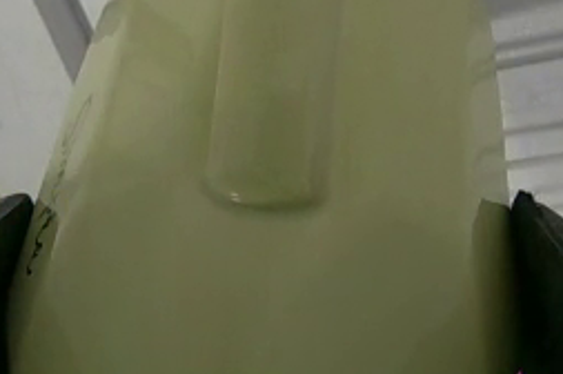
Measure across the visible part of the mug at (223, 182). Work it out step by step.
True size ≈ 6.8 cm
Opposite edges: (45, 182), (504, 182)
Size in the image = 504 − 45 = 459 px
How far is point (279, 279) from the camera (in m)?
0.103
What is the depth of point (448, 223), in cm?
11.6
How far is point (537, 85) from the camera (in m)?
0.250
